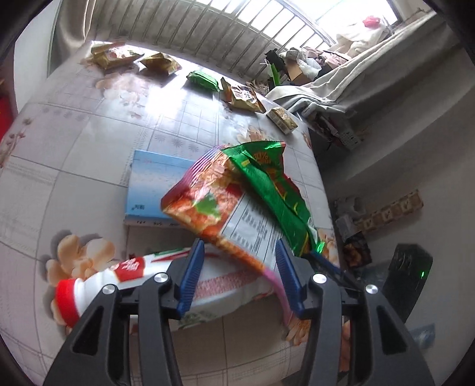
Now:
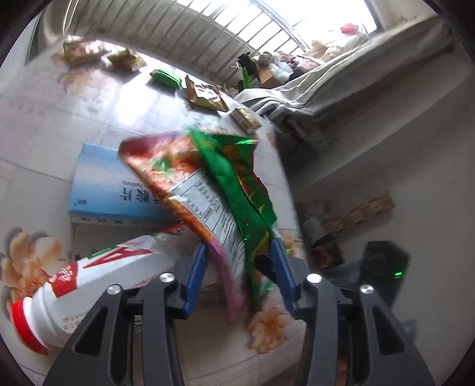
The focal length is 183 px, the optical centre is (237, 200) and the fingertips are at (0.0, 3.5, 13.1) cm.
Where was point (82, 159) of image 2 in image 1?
[137, 166]
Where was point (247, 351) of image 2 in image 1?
[282, 343]
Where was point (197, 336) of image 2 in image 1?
[240, 328]
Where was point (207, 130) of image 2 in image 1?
[248, 133]
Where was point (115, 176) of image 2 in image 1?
[172, 181]
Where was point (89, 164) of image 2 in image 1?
[144, 171]
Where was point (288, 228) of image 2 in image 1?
[323, 227]
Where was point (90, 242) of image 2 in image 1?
[145, 243]
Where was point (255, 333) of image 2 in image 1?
[291, 326]
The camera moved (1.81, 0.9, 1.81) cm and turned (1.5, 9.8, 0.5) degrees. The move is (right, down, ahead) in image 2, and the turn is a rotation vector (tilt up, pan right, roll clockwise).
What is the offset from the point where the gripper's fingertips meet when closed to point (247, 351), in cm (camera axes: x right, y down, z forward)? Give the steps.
In image 1: (282, 343)
Lens distortion: too large to triangulate
Depth by eye ≈ 17.3 cm
Right of the camera ≈ 1.3 cm
Down from the camera ≈ 19.3 cm
From the fingertips = (right, down, depth) − fingertips = (1.3, 19.3, 17.3) − (0.0, 3.5, 13.1) = (1.3, 15.8, 4.2) cm
If I closed now, would that point be between the fingertips? no
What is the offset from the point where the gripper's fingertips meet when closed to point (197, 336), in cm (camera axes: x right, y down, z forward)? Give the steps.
In image 1: (240, 328)
Lens distortion: too large to triangulate
Depth by eye ≈ 15.0 cm
Right of the camera ≈ -4.3 cm
Down from the camera ≈ 14.4 cm
From the fingertips = (right, down, depth) − fingertips = (-4.3, 14.4, 15.0) − (0.0, 3.5, 13.1) = (-4.3, 10.9, 1.9) cm
If I closed now, would that point be between the fingertips? no
